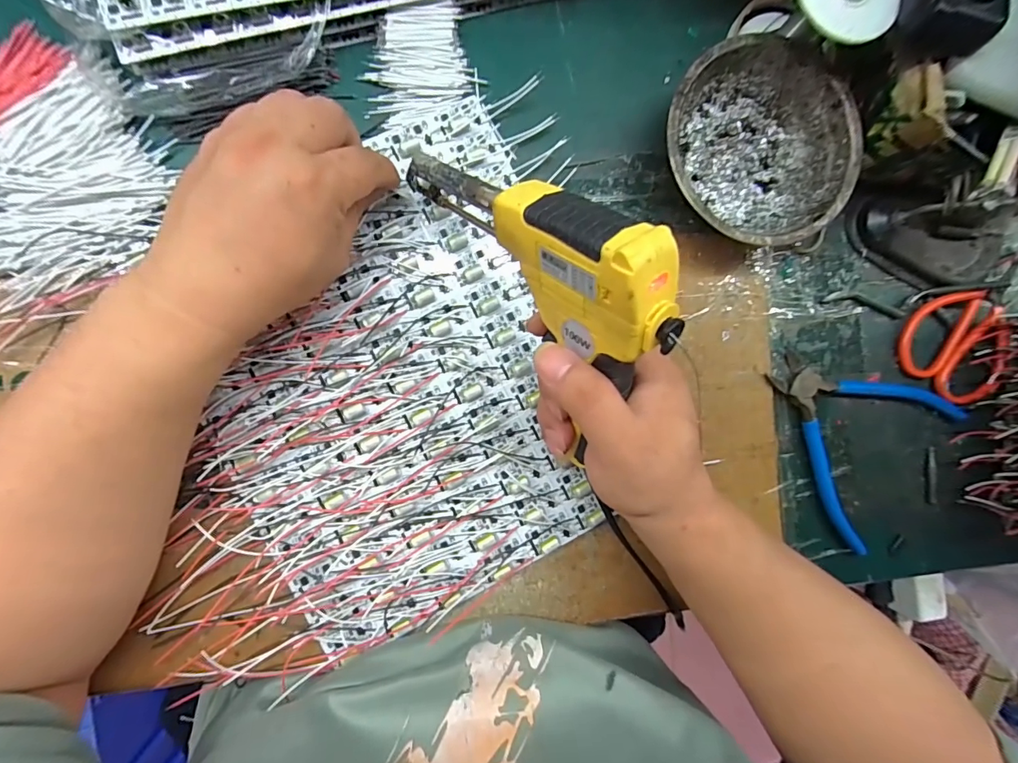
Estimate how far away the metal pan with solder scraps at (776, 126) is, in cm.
29.8
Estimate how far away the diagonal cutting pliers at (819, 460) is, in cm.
32.1
